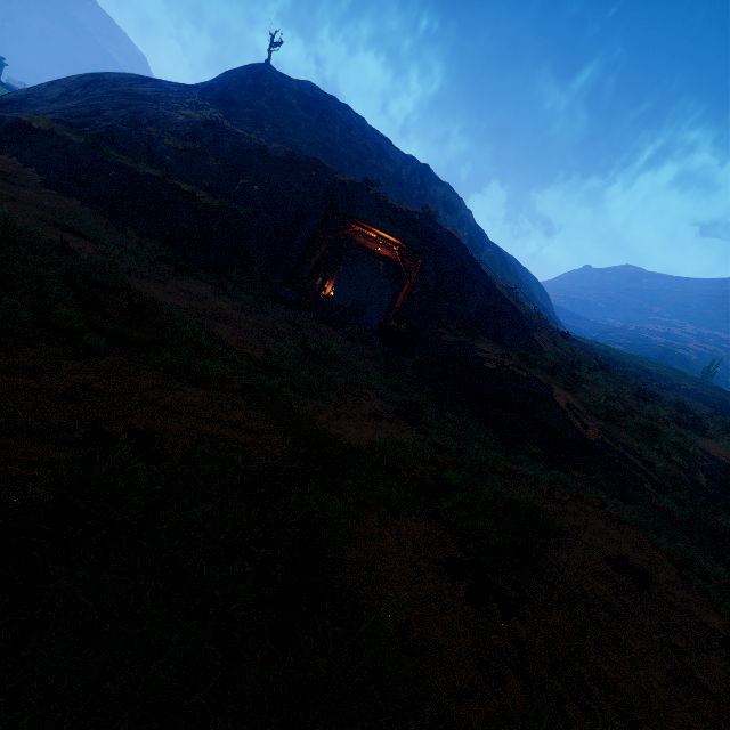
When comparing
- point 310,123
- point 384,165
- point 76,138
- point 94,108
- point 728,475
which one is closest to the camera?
point 728,475

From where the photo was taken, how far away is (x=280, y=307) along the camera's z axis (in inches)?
563

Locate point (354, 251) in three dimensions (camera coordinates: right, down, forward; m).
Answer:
(-0.69, -7.22, 23.23)

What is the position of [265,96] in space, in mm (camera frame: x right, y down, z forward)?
(-10826, -29139, 39594)

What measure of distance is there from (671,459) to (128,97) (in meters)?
40.7

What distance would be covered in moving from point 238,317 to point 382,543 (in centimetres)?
752

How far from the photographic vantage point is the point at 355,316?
77.8 feet

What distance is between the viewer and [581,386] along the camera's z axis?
14695 mm

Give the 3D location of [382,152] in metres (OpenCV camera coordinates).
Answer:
(2.20, -26.43, 45.34)

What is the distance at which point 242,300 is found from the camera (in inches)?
470

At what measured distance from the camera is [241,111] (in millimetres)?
36531

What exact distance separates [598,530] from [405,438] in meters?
3.07

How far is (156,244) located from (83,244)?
3.85 meters

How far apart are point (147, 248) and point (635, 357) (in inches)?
2433

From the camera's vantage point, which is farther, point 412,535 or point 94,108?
point 94,108

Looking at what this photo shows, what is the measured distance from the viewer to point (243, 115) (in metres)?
35.7

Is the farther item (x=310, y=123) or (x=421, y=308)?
(x=310, y=123)

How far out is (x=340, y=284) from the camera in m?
31.0

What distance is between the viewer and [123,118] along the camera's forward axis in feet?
73.7

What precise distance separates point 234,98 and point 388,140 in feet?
60.8

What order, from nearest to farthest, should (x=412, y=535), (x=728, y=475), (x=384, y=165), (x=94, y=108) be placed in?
1. (x=412, y=535)
2. (x=728, y=475)
3. (x=94, y=108)
4. (x=384, y=165)

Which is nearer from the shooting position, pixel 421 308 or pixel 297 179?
pixel 421 308

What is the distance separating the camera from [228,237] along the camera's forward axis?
14578 millimetres
